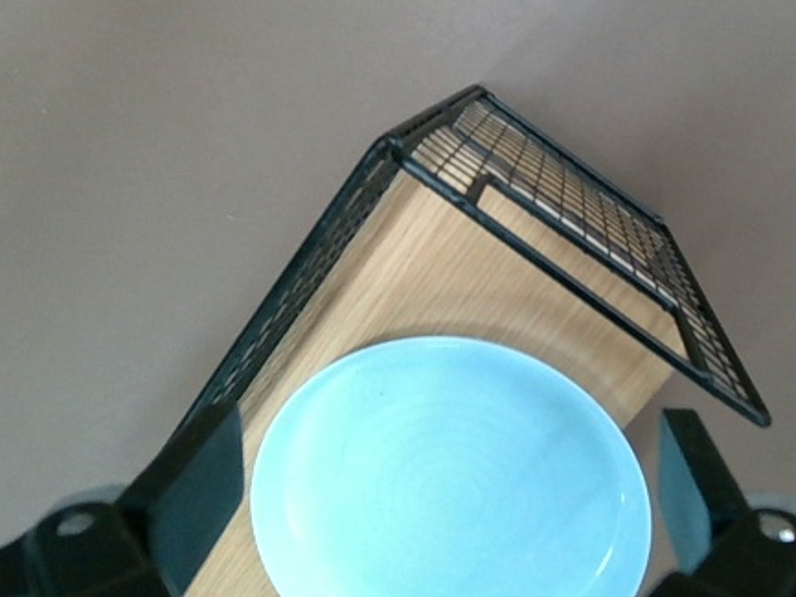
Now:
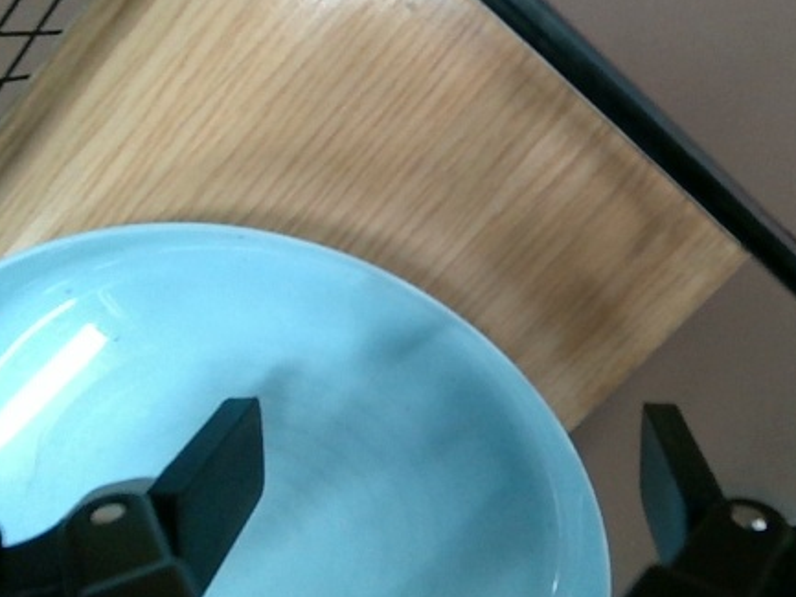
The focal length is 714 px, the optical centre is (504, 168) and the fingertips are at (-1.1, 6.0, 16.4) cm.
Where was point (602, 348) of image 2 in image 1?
[635, 382]
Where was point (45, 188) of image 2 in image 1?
[343, 319]
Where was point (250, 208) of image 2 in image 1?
[446, 322]
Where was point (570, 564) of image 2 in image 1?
[629, 502]
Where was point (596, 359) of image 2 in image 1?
[633, 388]
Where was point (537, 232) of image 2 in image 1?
[594, 324]
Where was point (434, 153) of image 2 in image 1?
[537, 289]
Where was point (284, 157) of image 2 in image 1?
[462, 295]
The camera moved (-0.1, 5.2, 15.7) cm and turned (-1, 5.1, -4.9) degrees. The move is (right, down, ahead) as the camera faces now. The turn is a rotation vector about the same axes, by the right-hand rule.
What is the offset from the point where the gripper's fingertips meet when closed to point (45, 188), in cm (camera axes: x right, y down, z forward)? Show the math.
Match in image 1: (343, 319)
Lens distortion: small
Without the rotation = (343, 319) rotated by (1, -5.1, 4.9) degrees = (263, 292)
Shift in x = 263 - 45 = 218 px
Pixels from centre = 263 - 504 = -241 px
Depth = (focal length × move right - pixels from centre × move ahead) / shift = (714 × (-0.1) - (-241) × 15.7) / 218 = (-71.4 - (-3783.7)) / 218 = 3712.3 / 218 = 17.0 cm
Right of the camera ≈ -11.1 cm
Down from the camera ≈ 0.5 cm
From the fingertips = (right, down, depth) - fingertips = (-11.1, 0.5, 17.0) - (-1.1, 6.0, 16.4) = (-10.0, -5.5, 0.6) cm
Between the fingers? no
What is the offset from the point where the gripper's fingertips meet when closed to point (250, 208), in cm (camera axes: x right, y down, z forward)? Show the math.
Match in image 1: (446, 322)
Lens distortion: small
Without the rotation = (446, 322) rotated by (1, -5.1, 4.9) degrees = (369, 303)
Shift in x = 369 - 250 = 119 px
Pixels from centre = 369 - 504 = -135 px
Depth = (focal length × move right - pixels from centre × move ahead) / shift = (714 × (-0.1) - (-135) × 15.7) / 119 = (-71.4 - (-2119.5)) / 119 = 2048.1 / 119 = 17.2 cm
Right of the camera = (x - centre x) × depth / focal length = (250 - 504) × 17.2 / 714 = -6.1 cm
Down from the camera = (y - centre y) × depth / focal length = (208 - 168) × 17.2 / 714 = 1.0 cm
From the fingertips = (right, down, depth) - fingertips = (-6.1, 1.0, 17.2) - (-1.1, 6.0, 16.4) = (-5.0, -5.0, 0.8) cm
Between the fingers? no
